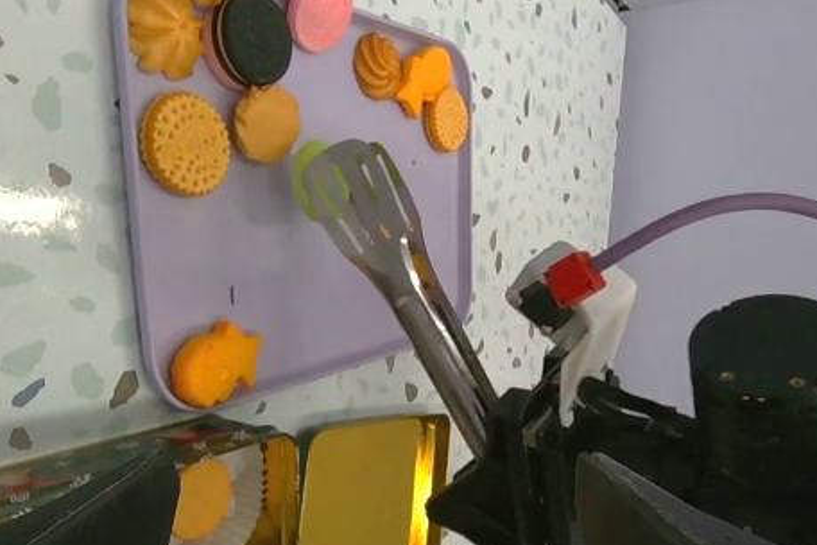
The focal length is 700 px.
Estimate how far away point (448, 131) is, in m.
0.520
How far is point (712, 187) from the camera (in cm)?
84.4
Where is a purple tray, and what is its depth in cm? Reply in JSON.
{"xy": [233, 253], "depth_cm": 37.6}
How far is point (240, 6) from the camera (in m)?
0.340
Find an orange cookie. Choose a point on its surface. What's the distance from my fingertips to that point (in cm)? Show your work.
Where the fingertips would meet: at (372, 463), depth ≈ 14.8 cm
Orange cookie: at (181, 128), depth ≈ 32.9 cm
Ahead = object depth − fingertip depth = 32.9 − 14.8 = 18.1 cm
Right of the fingertips ≈ -10.0 cm
Down from the fingertips ≈ -12.8 cm
Distance = √(ahead² + right² + down²) = √(18.1² + (-10.0)² + (-12.8)²) = 24.3 cm
